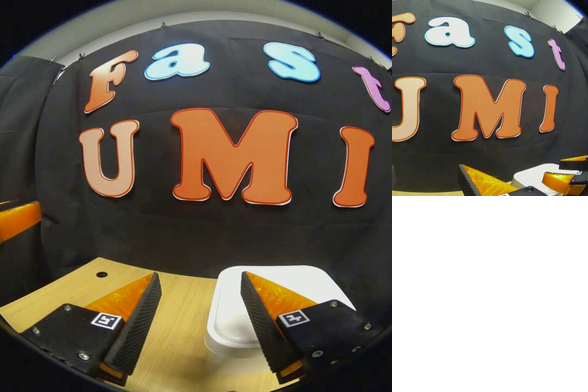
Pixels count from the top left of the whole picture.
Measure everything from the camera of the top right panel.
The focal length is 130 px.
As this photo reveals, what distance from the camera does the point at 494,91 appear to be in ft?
1.843

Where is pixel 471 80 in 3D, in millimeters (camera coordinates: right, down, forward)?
(-70, -78, 527)

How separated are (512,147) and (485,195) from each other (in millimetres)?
562

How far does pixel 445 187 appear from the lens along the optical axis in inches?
19.33

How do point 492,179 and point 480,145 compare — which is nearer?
point 492,179

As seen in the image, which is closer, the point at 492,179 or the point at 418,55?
the point at 492,179

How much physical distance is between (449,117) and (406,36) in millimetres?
442

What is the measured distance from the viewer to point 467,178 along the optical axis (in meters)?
0.103

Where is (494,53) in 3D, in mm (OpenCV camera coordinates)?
(39, -227, 591)

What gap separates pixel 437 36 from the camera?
1.578 ft

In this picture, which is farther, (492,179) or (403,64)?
(403,64)

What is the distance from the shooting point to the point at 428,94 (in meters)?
0.467

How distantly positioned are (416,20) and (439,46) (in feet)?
0.672

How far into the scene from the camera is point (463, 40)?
526 mm

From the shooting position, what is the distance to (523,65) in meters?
0.637

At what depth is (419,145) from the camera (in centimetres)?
45.0

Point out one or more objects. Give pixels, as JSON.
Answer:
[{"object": "bin", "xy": [533, 179]}]

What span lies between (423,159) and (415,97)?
1.018 ft
